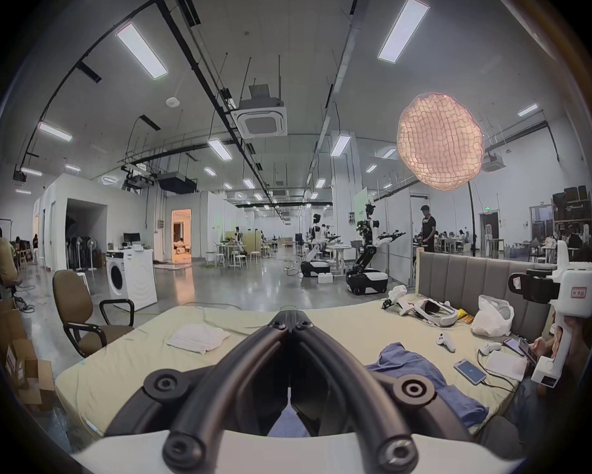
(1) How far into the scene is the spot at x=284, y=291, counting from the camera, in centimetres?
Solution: The depth of the spot at x=284, y=291 is 325.2 cm.
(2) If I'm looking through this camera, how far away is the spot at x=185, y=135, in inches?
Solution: In camera coordinates, the spot at x=185, y=135 has a depth of 208.8 in.
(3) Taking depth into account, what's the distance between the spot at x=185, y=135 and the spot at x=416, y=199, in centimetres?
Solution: The distance from the spot at x=185, y=135 to the spot at x=416, y=199 is 1187.7 cm.
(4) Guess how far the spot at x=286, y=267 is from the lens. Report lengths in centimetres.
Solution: Looking through the camera, the spot at x=286, y=267 is about 545.0 cm away.
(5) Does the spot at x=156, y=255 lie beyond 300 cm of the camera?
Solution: yes
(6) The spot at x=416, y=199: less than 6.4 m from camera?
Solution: no
